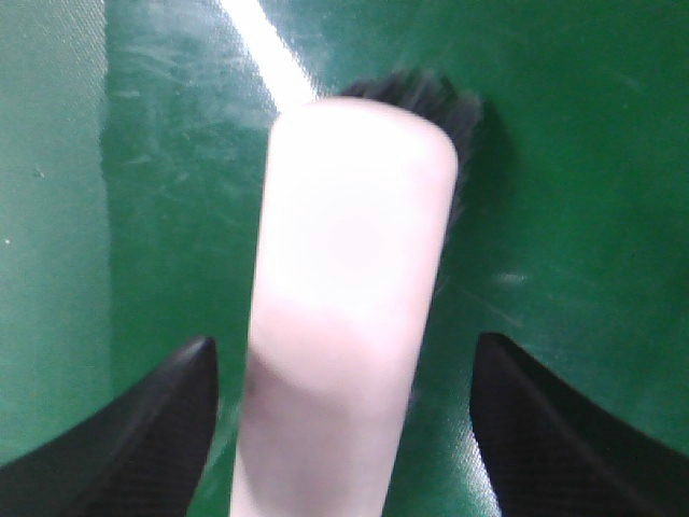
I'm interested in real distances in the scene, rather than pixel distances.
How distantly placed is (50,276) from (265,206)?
0.115 m

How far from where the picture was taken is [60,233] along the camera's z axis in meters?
0.185

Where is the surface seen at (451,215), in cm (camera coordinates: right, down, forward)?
(3.2, -0.7, 16.0)

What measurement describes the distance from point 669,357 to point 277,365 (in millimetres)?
120

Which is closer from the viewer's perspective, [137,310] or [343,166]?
[343,166]

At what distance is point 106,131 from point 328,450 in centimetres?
12.1

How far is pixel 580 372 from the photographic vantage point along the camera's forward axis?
0.167 metres

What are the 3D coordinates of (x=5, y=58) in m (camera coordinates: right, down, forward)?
(-0.107, -0.057, 0.170)

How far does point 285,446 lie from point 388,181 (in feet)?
0.211

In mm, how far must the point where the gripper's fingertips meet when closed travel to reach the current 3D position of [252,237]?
68

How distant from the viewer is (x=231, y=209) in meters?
0.171

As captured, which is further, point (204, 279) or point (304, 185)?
point (204, 279)

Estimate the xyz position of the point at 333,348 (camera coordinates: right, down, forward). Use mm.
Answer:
(-2, 22, 110)

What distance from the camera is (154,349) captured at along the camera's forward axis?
19.2 cm

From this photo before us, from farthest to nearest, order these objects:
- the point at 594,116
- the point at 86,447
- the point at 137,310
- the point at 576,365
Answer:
1. the point at 137,310
2. the point at 576,365
3. the point at 594,116
4. the point at 86,447

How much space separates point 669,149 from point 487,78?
2.05 inches

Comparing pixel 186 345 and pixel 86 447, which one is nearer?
pixel 86 447

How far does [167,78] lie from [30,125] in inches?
2.03

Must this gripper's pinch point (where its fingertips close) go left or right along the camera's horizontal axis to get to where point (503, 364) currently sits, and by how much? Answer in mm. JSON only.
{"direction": "right", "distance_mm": 30}

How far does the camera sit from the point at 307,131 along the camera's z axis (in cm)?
10.5

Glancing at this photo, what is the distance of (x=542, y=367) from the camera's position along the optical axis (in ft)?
0.333

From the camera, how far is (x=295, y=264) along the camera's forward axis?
0.109 m

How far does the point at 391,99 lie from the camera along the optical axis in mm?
151

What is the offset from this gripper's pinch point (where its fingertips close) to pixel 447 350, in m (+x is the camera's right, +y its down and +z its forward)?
(0.033, 0.006, 0.053)

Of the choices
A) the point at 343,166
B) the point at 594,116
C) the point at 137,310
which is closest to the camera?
the point at 343,166

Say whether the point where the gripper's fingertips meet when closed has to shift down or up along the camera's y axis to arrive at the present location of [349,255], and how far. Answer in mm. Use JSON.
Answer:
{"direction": "up", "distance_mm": 27}

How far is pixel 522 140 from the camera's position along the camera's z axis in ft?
0.493
